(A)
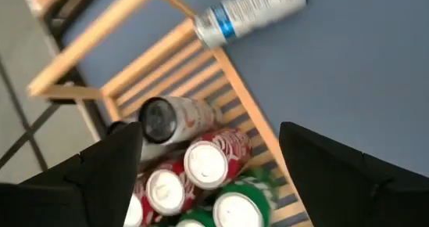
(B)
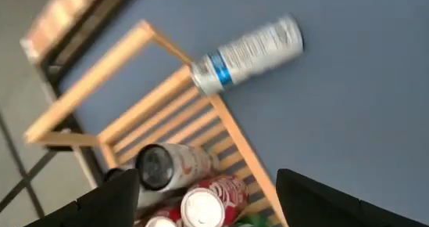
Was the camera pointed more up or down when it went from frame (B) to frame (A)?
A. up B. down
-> B
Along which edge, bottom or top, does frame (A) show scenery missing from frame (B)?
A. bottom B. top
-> A
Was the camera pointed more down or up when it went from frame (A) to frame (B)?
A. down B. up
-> B
